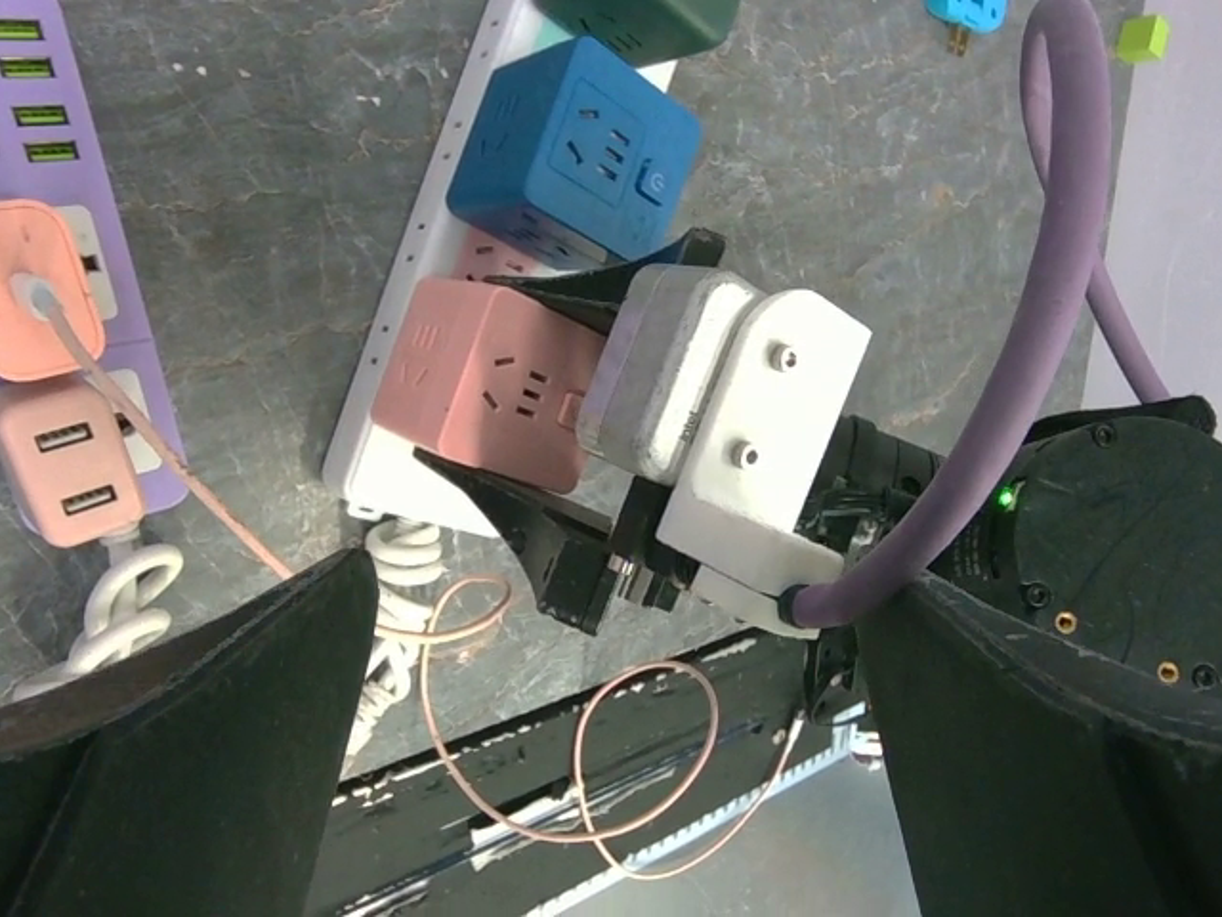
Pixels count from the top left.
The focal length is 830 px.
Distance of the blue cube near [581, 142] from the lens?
Roughly 27.0 cm.
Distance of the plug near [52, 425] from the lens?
Roughly 20.9 cm.
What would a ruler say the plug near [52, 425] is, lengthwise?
Somewhere around 4.3 cm.
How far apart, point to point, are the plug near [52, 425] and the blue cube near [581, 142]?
Around 17.4 cm.
